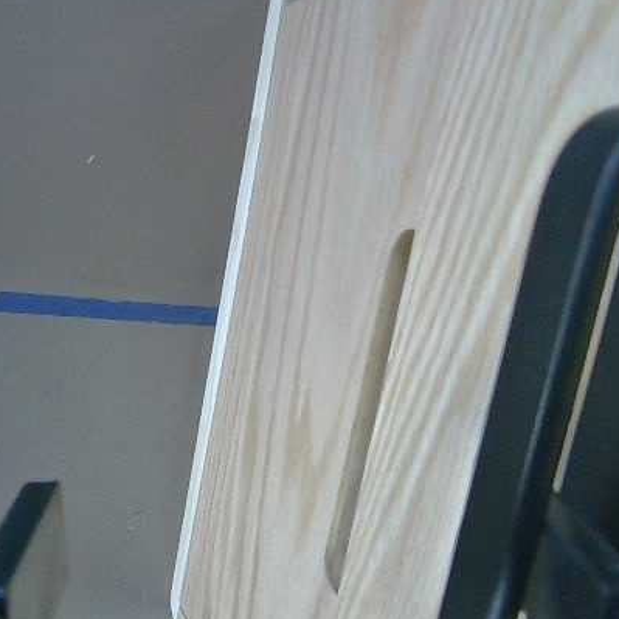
### What distance is the bar at <563, 374> from the robot's fingertips, in inches? No need to be exact. Use a full sentence.
The bar at <563, 374> is located 3 inches from the end effector's fingertips.

